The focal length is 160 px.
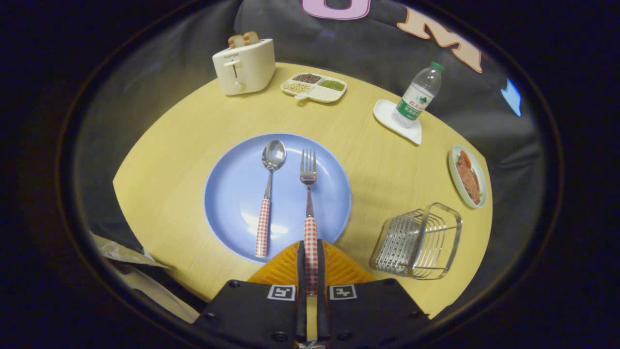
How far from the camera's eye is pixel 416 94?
23.8 centimetres

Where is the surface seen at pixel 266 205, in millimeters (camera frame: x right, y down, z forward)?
(-66, 40, 211)

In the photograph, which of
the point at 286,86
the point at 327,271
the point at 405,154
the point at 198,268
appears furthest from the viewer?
the point at 286,86

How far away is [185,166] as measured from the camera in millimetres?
246

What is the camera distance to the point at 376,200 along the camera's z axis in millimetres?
251

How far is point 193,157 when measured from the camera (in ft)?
0.839

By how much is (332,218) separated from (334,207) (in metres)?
0.020

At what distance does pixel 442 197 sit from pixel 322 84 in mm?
449

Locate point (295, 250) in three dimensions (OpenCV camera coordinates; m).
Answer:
(-0.016, 0.068, 0.122)

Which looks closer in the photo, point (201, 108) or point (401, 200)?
point (401, 200)

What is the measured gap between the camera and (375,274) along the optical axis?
192 mm

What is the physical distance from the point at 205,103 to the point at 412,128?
59.1cm

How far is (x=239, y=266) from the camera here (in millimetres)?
184

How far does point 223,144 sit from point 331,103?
0.275m

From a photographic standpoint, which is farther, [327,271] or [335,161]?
[335,161]

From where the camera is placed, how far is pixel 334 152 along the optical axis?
0.285 metres

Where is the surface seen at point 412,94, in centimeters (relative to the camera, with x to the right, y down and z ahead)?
(21.7, -21.6, 24.6)

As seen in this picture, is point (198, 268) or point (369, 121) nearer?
point (198, 268)

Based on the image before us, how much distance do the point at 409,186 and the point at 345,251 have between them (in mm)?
183

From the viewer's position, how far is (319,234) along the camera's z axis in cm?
20.3

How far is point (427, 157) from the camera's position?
1.003 ft

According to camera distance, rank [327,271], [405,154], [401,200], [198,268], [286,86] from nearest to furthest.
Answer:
[327,271] → [198,268] → [401,200] → [405,154] → [286,86]

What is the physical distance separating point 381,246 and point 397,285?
157 mm
